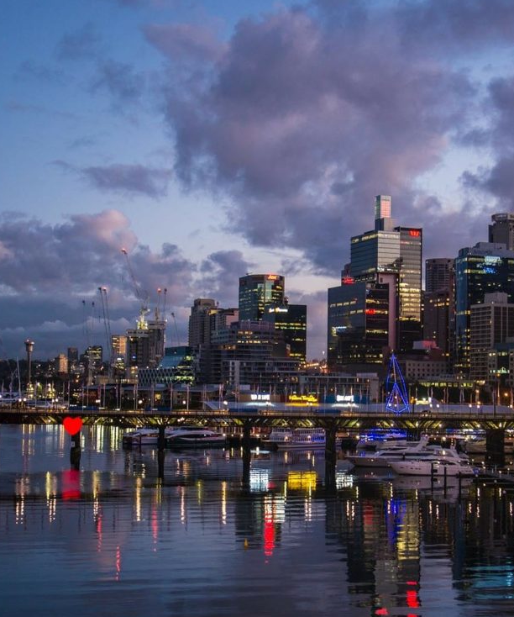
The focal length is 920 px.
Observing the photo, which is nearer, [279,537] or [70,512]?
[279,537]

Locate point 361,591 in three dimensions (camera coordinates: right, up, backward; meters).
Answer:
(5.44, -14.74, -47.31)

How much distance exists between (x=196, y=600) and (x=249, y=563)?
1036 cm

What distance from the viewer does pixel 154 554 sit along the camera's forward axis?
190 feet

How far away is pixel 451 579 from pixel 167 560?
17.2 metres

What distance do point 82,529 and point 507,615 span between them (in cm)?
3574

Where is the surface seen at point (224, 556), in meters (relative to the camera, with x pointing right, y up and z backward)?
(-2.02, -15.57, -57.21)

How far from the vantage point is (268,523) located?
7331 cm

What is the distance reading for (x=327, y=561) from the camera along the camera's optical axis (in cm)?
5601

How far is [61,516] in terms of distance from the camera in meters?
75.3

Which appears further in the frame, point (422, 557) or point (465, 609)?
point (422, 557)

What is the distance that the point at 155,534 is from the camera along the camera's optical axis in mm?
66574

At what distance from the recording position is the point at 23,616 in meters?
42.1

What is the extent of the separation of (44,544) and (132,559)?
8.59 meters

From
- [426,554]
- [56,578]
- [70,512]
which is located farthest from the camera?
[70,512]

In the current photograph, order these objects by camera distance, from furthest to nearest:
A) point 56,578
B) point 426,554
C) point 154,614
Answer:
point 426,554 → point 56,578 → point 154,614

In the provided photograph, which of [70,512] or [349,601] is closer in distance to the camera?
[349,601]

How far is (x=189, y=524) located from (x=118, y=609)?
28.3 metres

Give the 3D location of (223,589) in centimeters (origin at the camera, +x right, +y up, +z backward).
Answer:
(-173, -1467, -4759)

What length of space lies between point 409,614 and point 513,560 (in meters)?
17.6

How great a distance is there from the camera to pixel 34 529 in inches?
2689

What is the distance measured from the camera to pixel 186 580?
49649 mm

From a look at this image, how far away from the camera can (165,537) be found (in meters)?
64.9
